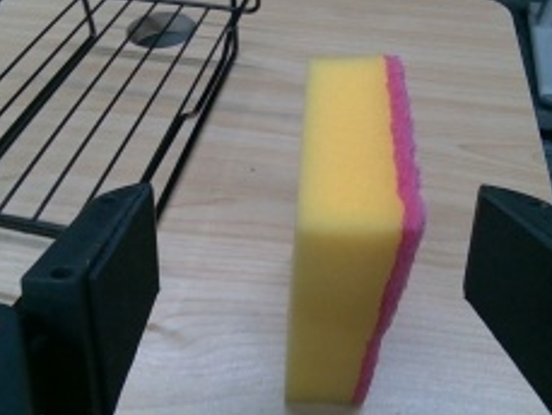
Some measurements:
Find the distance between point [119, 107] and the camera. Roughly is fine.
32 centimeters.
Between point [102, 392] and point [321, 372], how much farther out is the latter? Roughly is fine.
10 centimeters.
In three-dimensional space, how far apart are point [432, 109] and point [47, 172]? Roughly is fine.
22 centimeters.
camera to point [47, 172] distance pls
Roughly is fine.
28 centimeters.
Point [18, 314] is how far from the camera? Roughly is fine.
7 centimeters.
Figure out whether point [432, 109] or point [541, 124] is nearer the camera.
Point [432, 109].
